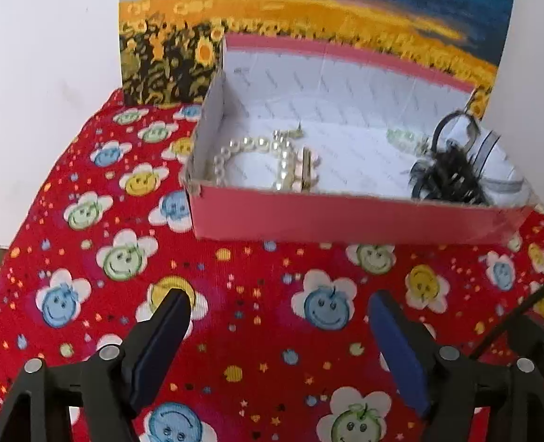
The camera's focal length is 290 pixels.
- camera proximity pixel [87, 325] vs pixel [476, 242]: Pixel [87, 325].
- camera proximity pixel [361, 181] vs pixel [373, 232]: Pixel [373, 232].
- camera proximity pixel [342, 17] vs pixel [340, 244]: Pixel [340, 244].
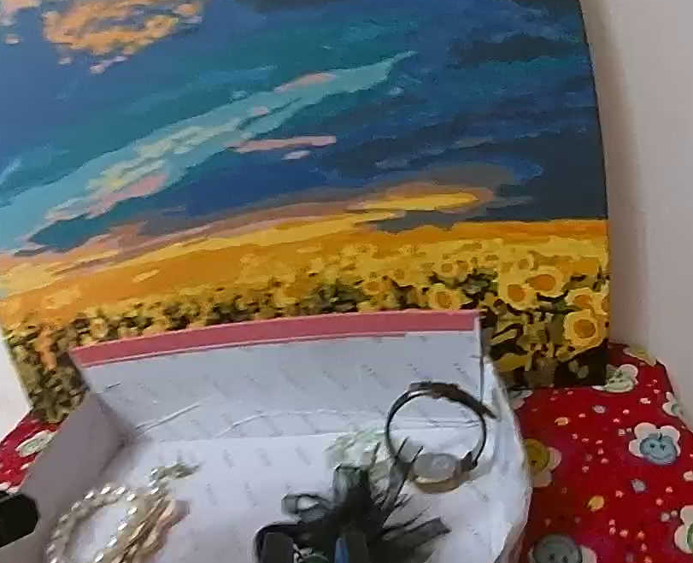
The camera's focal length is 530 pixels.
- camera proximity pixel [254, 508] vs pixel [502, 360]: Pixel [254, 508].
